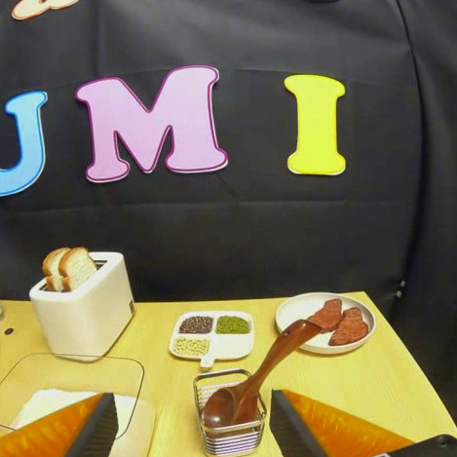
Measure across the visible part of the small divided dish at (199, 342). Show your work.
Real size ~ 15.8 cm
Edge pixels: (170, 340), (253, 340)
Apparent size = 253 - 170 = 83 px
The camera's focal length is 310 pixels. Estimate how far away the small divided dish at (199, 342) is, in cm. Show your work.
Depth = focal length * real size / apparent size = 310 * 15.8 / 83 = 59.0 cm
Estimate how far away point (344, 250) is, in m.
0.80
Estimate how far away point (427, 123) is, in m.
0.61
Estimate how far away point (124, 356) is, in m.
0.55
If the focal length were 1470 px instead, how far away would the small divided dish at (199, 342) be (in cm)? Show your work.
Depth = focal length * real size / apparent size = 1470 * 15.8 / 83 = 279.8 cm
